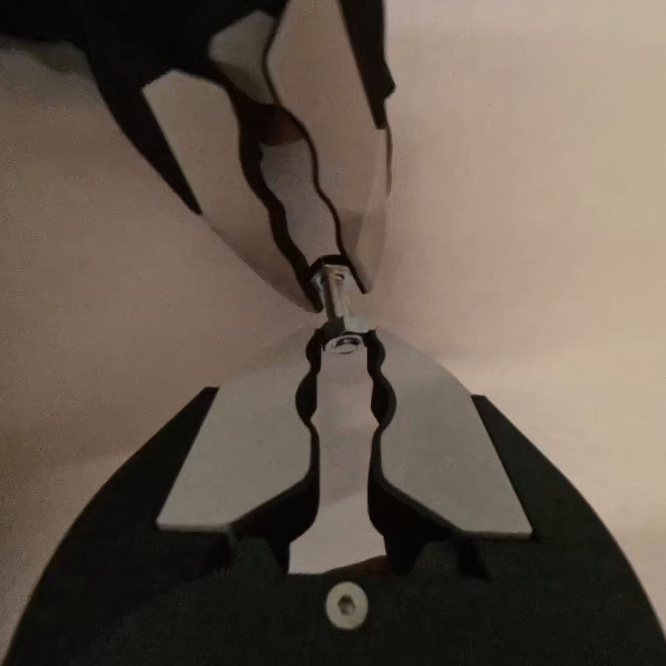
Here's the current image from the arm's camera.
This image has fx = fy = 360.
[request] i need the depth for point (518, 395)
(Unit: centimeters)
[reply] 20.9 cm
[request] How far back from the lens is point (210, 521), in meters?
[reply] 0.061 m
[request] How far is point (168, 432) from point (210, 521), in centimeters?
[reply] 2.6 cm
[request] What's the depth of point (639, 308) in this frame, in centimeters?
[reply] 23.8 cm
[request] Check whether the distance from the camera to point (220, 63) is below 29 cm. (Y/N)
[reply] Y
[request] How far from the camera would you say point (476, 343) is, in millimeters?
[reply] 213 mm
